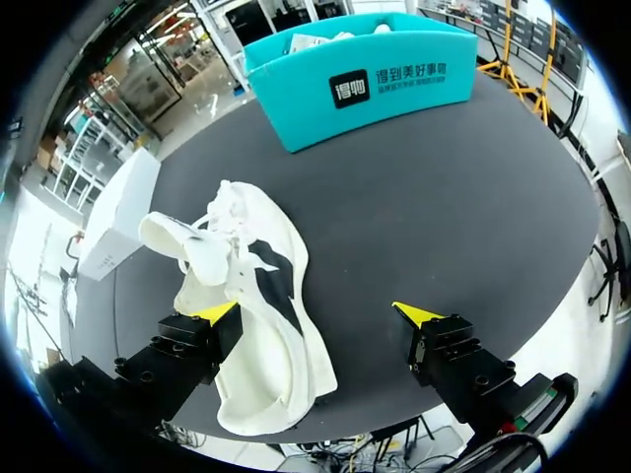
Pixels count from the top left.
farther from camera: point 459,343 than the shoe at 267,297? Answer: No
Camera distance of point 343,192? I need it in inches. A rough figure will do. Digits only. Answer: 11
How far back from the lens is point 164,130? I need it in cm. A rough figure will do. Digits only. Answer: 280
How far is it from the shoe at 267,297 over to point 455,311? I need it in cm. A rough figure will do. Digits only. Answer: 19
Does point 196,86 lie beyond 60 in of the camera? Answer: Yes
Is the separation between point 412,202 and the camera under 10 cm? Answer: No
